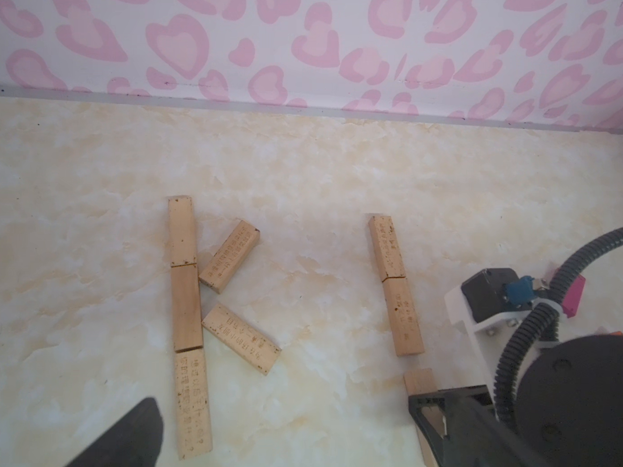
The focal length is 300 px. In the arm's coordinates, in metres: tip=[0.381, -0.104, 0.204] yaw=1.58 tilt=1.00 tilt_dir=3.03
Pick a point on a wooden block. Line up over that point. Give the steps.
Wooden block: at (240, 337)
Spot straight below the gripper: (264, 422)
Error right in the picture ≈ -0.027 m
Error up in the picture ≈ 0.064 m
Picture right, in the arm's axes = (cos(yaw), sin(yaw)) = (cos(1.58), sin(1.58)) = (-0.009, 1.000)
Picture up, in the arm's axes = (-sin(yaw), cos(yaw)) = (-1.000, -0.009)
Move = error right * picture right + error up * picture up = -0.027 * (-0.009, 1.000) + 0.064 * (-1.000, -0.009) = (-0.064, -0.028) m
Target = tip + move = (0.381, -0.104) + (-0.064, -0.028) = (0.317, -0.132) m
Distance to move = sqrt((-0.064)^2 + (-0.028)^2) = 0.070 m
Lined up before the move (within 0.02 m)? 0.070 >= 0.02, so no
